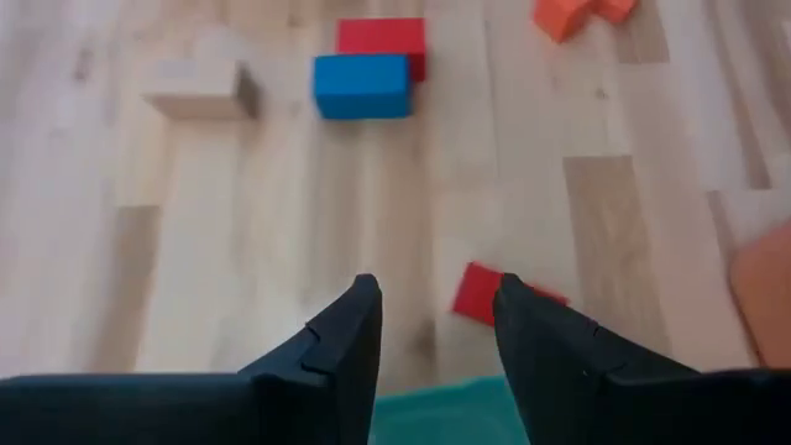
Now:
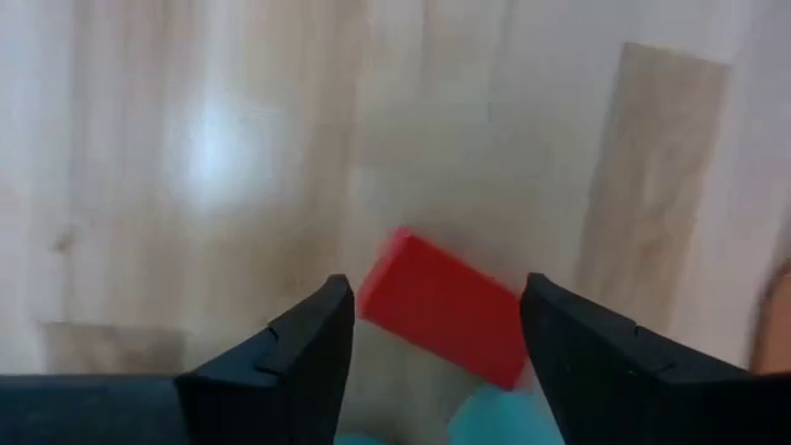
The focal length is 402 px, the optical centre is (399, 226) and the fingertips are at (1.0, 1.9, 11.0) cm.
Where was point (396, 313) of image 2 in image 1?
[475, 309]
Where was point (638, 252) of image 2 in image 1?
[618, 262]
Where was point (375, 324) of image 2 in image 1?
[465, 316]
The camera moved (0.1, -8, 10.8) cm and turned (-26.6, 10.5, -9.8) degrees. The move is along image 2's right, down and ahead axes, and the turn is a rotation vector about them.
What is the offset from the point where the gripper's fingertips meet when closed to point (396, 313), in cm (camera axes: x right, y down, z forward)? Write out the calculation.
In image 1: (475, 309)
Lens distortion: small
Without the rotation = (475, 309) rotated by (26.6, -10.5, 9.8) degrees = (401, 125)
Shift in y = 125 - 313 = -188 px
Pixels from centre = 125 - 226 = -101 px
Depth = (focal length * move down - pixels from centre * move ahead) / shift = (402 * (-8) - (-101) * 10.8) / (-188) = (-3216 - (-1090.8)) / (-188) = -2125.2 / (-188) = 11.3 cm
Right of the camera = (x - centre x) * depth / focal length = (396 - 399) * 11.3 / 402 = -0.1 cm
Down from the camera = (y - centre y) * depth / focal length = (313 - 226) * 11.3 / 402 = 2.4 cm
Offset = (right, down, depth) - fingertips = (-0.1, 2.4, 11.3) - (1.0, 1.9, 11.0) = (-1.1, 0.5, 0.3) cm
Is that point where the fingertips would close? yes
